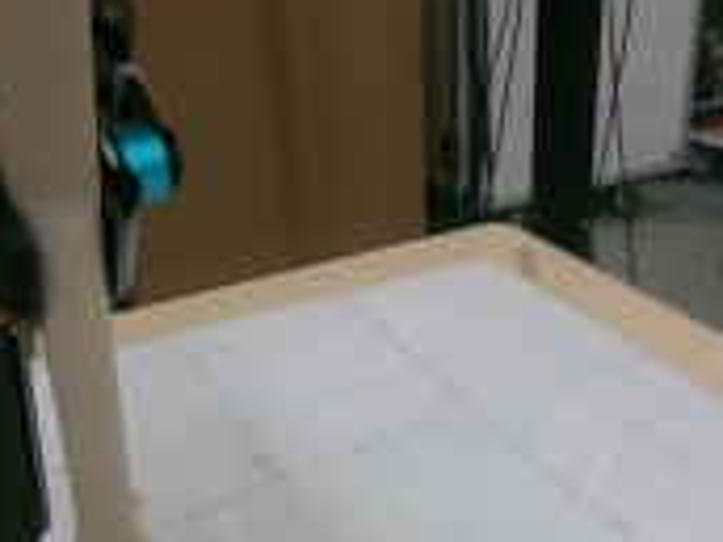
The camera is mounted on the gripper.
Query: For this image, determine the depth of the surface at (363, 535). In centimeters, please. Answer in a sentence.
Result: From the viewpoint of this photo, the surface at (363, 535) is 44.2cm away.
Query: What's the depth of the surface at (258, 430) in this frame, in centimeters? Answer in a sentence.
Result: The estimated depth of the surface at (258, 430) from the camera is 53.3cm.
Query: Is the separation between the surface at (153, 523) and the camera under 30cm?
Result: No
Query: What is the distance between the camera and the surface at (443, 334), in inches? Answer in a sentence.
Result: The surface at (443, 334) sits 25.0in from the camera.
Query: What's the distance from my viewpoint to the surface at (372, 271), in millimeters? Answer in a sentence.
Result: Seen from the camera, the surface at (372, 271) lies at a depth of 782mm.
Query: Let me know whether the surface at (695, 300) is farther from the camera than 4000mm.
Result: No
